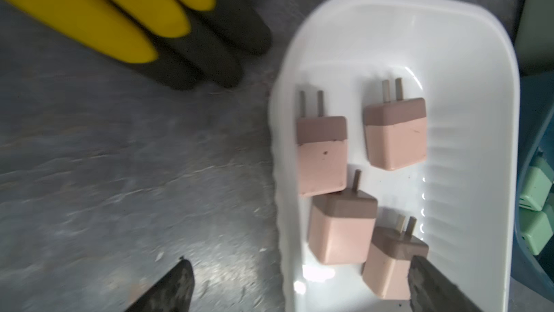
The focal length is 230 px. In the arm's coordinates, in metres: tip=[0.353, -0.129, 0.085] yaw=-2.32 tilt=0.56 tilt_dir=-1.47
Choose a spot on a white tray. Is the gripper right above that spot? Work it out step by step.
White tray: at (471, 148)
Spot straight below the gripper: (258, 222)
Gap right in the image ≈ 0.162 m
Gap up in the image ≈ 0.047 m
Image right, in the arm's axes = (cos(yaw), sin(yaw)) = (cos(-2.32), sin(-2.32)) = (-0.681, -0.732)
Image up, in the arm's axes = (-sin(yaw), cos(yaw)) = (0.732, -0.681)
Move = gap right * image right + gap up * image up = 0.162 * (-0.681, -0.732) + 0.047 * (0.732, -0.681) = (-0.076, -0.151) m
Goal = tip + move = (0.353, -0.129) + (-0.076, -0.151) = (0.277, -0.280) m
Distance to move = sqrt((-0.076)^2 + (-0.151)^2) = 0.169 m
Lined up (within 0.02 m)? 0.169 >= 0.02, so no
